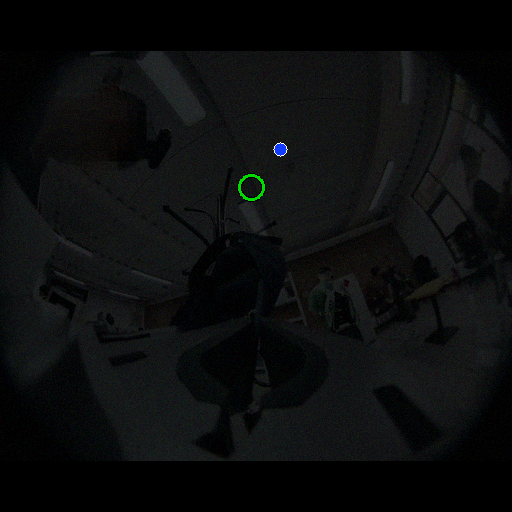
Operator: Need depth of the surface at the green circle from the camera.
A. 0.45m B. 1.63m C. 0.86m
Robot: B
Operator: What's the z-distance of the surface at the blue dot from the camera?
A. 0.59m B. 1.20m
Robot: B
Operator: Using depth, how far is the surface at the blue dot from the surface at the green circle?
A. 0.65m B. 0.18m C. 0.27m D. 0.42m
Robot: A
